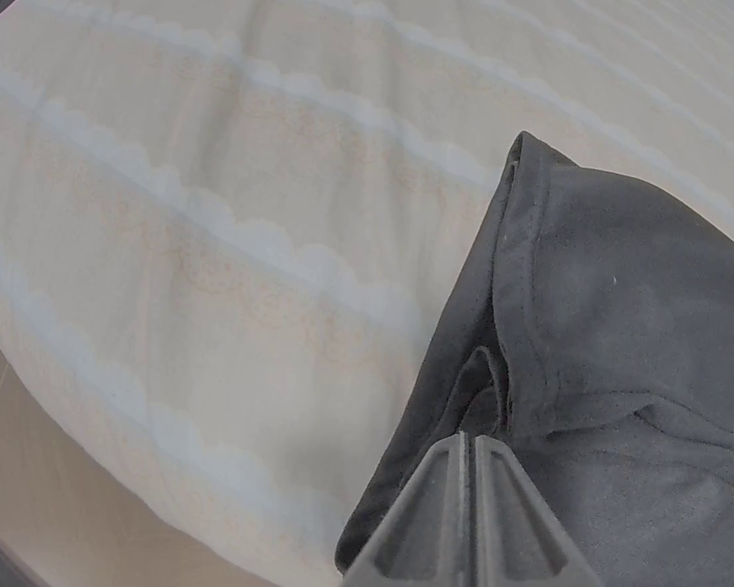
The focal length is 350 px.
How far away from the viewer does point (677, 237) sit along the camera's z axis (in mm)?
127

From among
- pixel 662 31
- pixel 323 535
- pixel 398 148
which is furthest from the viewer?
pixel 662 31

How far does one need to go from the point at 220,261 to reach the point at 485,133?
0.132 meters

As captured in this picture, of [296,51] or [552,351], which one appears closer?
[552,351]

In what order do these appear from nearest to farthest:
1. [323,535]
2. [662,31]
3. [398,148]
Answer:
1. [323,535]
2. [398,148]
3. [662,31]

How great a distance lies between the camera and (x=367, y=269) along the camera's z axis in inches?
5.22

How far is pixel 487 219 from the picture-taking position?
138mm

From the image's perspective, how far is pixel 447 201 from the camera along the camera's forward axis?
0.464 ft

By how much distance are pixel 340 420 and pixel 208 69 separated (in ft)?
0.592

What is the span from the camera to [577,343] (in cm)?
12.3

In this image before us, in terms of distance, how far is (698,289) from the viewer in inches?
4.85

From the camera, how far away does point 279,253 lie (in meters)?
0.135

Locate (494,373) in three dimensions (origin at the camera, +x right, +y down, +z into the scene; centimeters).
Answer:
(4.5, 3.0, 11.9)

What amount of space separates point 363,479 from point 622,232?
153mm

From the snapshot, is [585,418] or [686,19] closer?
[585,418]

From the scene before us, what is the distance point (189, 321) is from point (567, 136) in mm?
197

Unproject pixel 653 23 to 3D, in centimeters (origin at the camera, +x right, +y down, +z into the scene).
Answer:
(25.9, -26.6, 19.8)

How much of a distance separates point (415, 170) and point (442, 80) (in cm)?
6.4

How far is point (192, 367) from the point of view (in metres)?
0.123

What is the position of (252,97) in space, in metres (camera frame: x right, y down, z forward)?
(-0.060, -0.093, 0.157)

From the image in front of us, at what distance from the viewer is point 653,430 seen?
0.371 feet

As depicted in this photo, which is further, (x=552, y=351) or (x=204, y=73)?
(x=204, y=73)

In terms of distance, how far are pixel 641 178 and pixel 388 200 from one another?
14.4 centimetres
